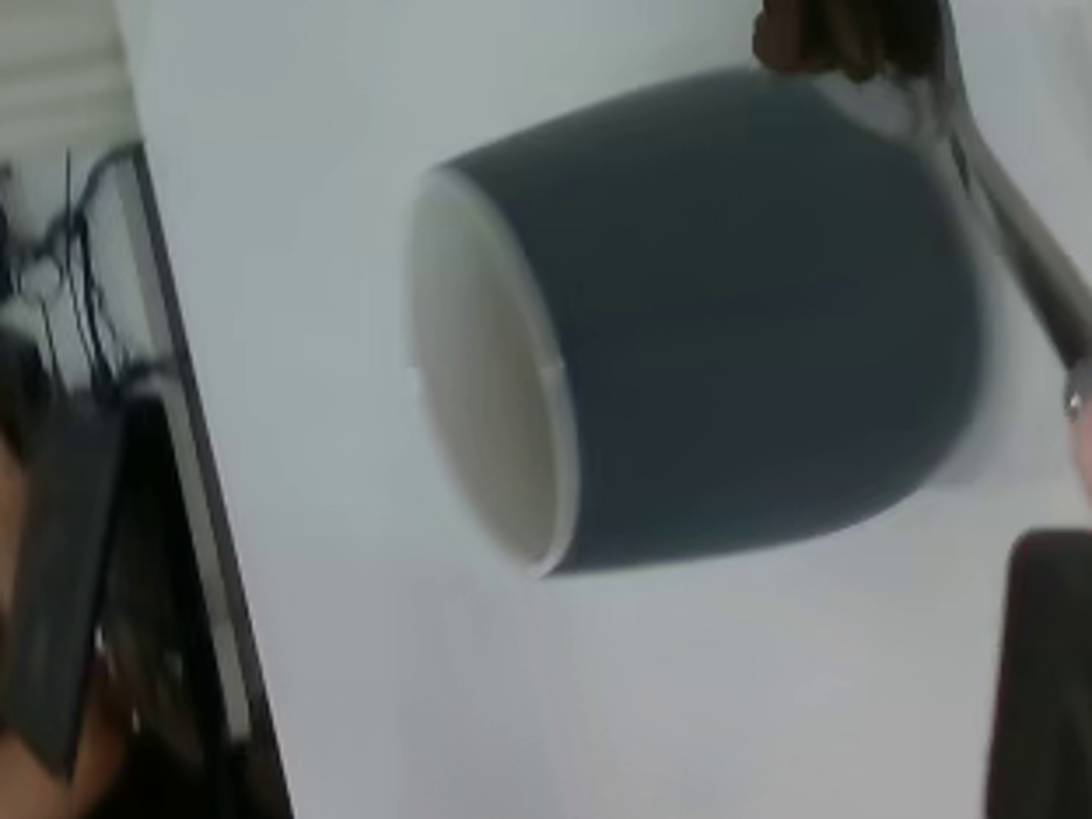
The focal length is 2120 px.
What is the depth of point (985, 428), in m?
0.394
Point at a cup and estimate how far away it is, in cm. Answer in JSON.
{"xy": [698, 299], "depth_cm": 35.9}
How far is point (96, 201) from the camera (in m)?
1.520
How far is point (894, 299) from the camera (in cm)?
37.1
